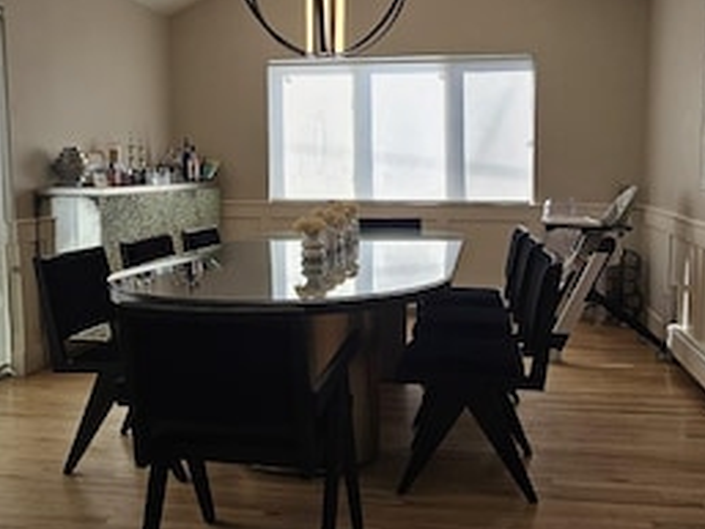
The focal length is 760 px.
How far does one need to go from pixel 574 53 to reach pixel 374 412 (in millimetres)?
3728

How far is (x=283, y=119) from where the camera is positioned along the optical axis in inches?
244

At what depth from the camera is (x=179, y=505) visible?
265 centimetres

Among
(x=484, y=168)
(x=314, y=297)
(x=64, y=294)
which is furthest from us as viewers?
(x=484, y=168)

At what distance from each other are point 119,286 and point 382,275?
859 mm

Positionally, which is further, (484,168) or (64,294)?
(484,168)

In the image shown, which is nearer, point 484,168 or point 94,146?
point 94,146

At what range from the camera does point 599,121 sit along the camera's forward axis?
565cm

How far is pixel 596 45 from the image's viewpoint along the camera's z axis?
557 cm

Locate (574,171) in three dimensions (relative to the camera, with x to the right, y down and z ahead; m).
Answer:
(1.70, -0.72, 5.73)

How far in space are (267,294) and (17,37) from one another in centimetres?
293

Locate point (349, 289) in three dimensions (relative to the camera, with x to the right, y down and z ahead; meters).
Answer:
(0.00, 0.07, 2.32)

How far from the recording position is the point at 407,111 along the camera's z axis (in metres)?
6.00

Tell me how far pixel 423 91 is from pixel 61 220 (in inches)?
115

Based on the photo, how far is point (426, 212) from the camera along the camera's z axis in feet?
19.7

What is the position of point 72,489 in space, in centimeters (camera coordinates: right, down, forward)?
(-101, 81, 282)

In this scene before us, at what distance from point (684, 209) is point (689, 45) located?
954mm

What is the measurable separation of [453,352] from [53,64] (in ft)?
10.6

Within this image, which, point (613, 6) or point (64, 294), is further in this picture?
point (613, 6)

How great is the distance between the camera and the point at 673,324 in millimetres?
4468

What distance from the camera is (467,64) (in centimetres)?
583

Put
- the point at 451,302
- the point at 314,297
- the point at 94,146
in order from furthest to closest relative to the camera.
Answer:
the point at 94,146 > the point at 451,302 > the point at 314,297

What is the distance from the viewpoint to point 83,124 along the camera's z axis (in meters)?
4.91
